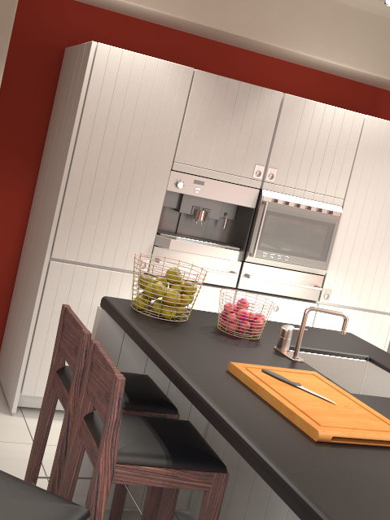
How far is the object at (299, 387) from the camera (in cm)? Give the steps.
Edges: (261, 369), (336, 403)
True size: about 28.1 cm
Apparent size = sqrt((336 - 261)^2 + (403 - 369)^2) = 82 px
Focal length: about 720 px
Depth = focal length * true size / apparent size = 720 * 28.1 / 82 = 246.7 cm
